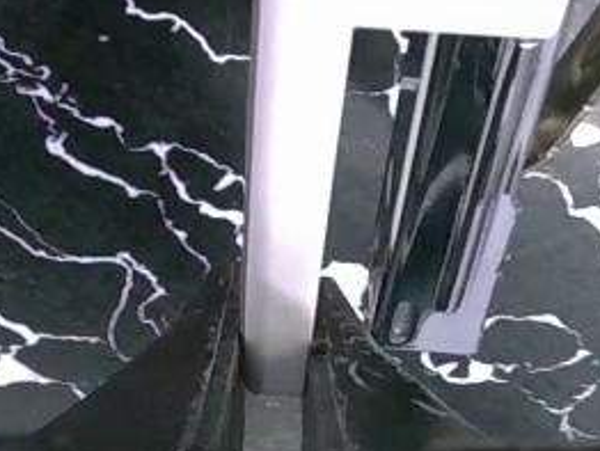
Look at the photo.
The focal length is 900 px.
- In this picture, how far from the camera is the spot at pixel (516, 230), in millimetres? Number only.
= 208
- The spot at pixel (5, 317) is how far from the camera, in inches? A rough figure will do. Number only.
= 8
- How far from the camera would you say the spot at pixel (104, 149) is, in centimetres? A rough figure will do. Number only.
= 19
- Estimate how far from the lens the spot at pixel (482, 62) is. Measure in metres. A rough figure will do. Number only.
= 0.09
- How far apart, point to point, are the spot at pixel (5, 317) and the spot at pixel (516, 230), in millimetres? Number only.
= 116
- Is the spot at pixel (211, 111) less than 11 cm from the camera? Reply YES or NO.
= NO
